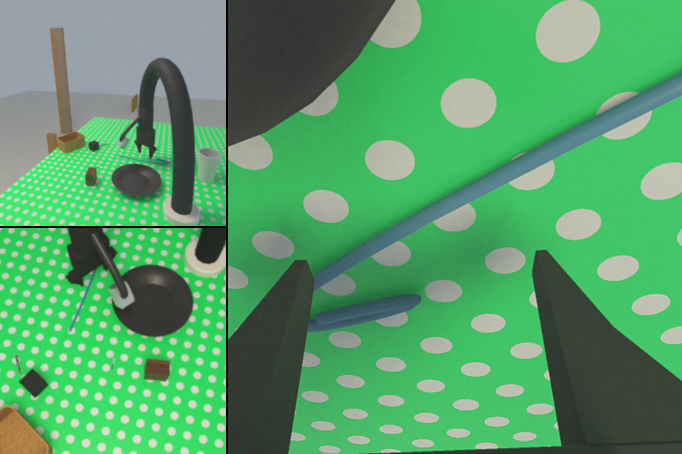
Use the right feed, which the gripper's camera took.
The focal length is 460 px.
**How far does the camera sit from the surface at (x=483, y=40)? Tell me briefly.**
Around 105 mm.

**What's the camera depth reading for the surface at (x=340, y=178)? Tell me briefly.**
That's 134 mm.

**distance camera the surface at (x=520, y=343)
Tell me briefly.**
200 mm.

**How far away from the viewer does the surface at (x=606, y=103) sit? Tell me briefly.**
I'd say 117 mm.

